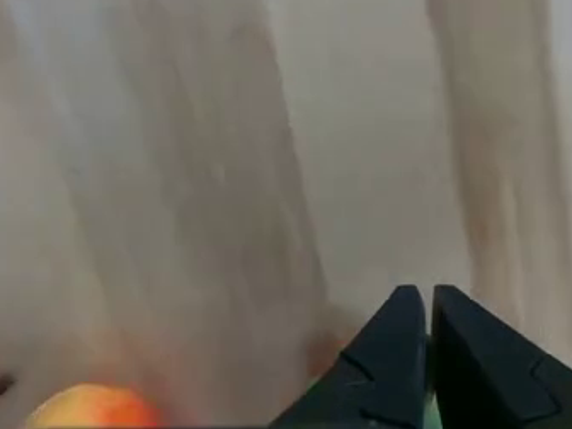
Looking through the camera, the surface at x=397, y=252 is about 120 millimeters away.
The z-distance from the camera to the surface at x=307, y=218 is 117 millimeters.
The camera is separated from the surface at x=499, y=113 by 112 millimeters.
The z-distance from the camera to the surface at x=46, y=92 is 110 millimeters.
